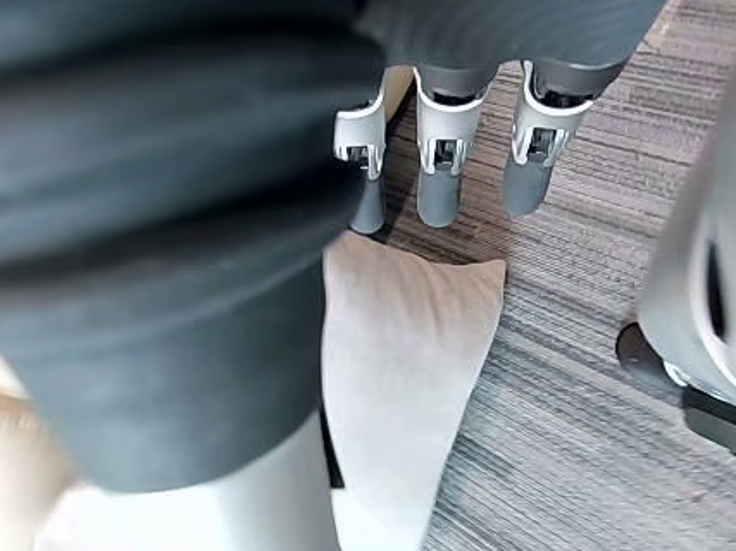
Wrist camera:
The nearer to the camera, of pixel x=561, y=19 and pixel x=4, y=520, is pixel x=561, y=19.
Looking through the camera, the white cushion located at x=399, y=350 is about 49.7 cm away.
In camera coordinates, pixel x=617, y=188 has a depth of 54.6 cm.
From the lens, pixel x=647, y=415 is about 52.1 cm away.
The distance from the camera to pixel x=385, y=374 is 49.4 cm.
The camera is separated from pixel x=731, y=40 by 49.7 cm.
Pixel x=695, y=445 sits 50.0 cm from the camera.
